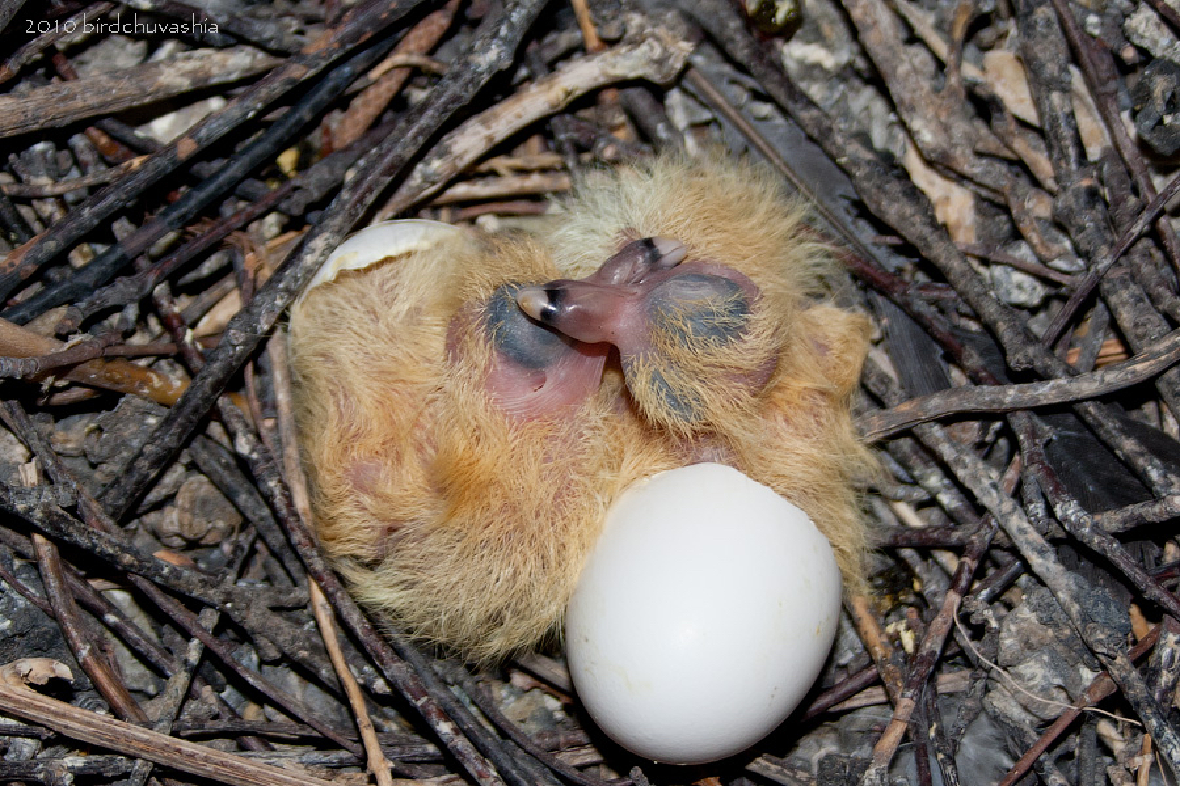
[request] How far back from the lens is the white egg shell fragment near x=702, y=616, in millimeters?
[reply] Estimated at 112 mm.
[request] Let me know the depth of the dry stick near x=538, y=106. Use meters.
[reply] Maybe 0.145 m.
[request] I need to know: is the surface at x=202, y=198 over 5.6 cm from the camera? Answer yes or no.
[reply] yes
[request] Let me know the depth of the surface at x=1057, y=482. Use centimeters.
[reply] Roughly 12.7 cm.
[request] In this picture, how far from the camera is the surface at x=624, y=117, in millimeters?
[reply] Close to 152 mm.
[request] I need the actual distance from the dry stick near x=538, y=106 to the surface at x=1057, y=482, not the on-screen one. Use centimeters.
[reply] roughly 7.8 cm
